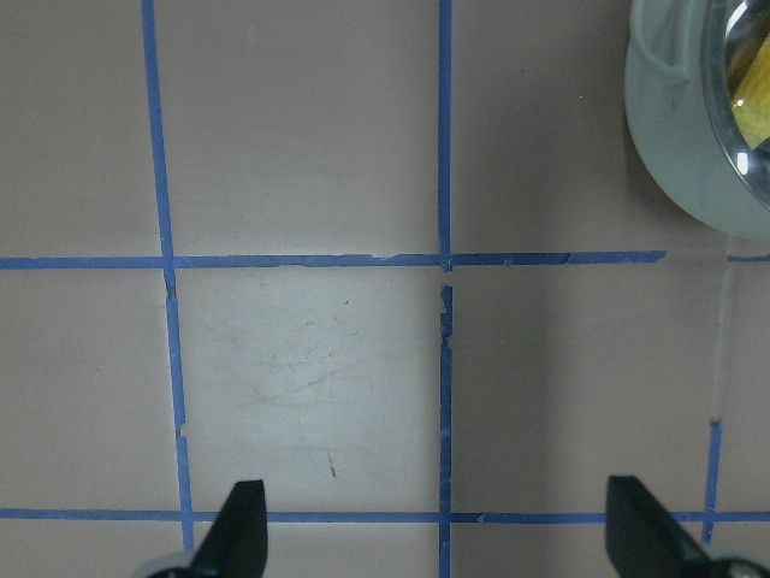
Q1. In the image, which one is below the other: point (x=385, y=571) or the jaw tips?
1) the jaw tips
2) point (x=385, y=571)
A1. 2

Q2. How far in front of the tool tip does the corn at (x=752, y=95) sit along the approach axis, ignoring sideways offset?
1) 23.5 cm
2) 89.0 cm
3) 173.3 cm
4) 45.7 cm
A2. 1

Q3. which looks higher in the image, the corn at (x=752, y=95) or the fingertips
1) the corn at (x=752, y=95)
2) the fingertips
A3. 1

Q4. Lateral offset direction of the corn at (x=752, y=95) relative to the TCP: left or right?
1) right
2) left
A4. 1

